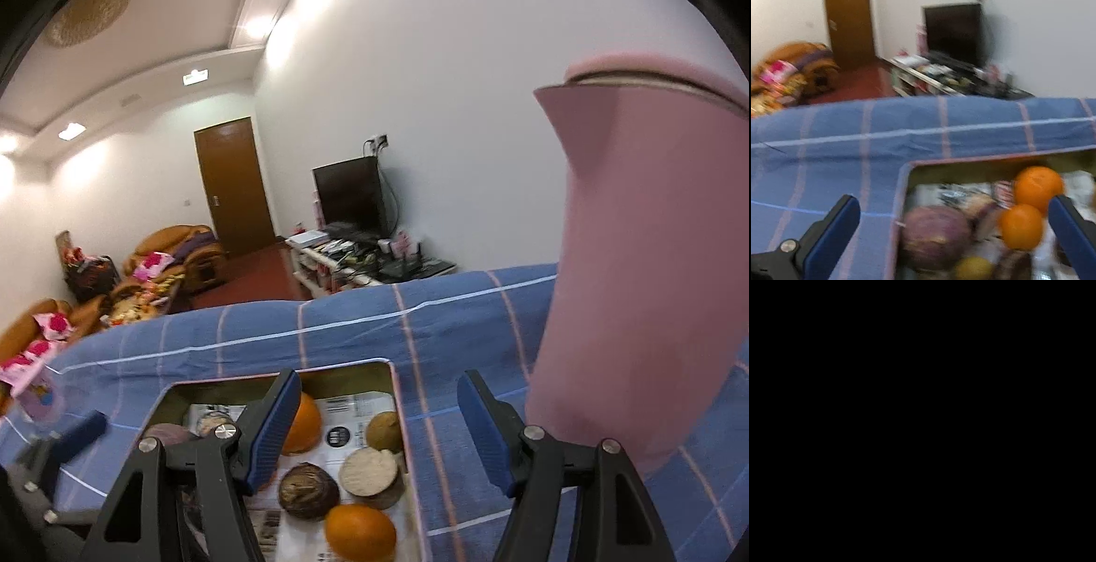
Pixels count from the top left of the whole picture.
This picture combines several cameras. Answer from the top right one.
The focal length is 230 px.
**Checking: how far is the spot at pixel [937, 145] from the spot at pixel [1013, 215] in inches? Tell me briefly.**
Roughly 4.3 inches in a straight line.

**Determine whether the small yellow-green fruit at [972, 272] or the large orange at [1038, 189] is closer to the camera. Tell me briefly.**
The small yellow-green fruit, by the look of it.

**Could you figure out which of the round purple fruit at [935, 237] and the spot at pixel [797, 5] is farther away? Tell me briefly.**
My answer is the spot at pixel [797, 5].

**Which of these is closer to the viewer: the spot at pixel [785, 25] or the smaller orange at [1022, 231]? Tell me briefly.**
The smaller orange at [1022, 231] is in front.

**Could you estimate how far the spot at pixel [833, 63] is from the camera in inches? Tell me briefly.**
Maybe 116.5 inches.

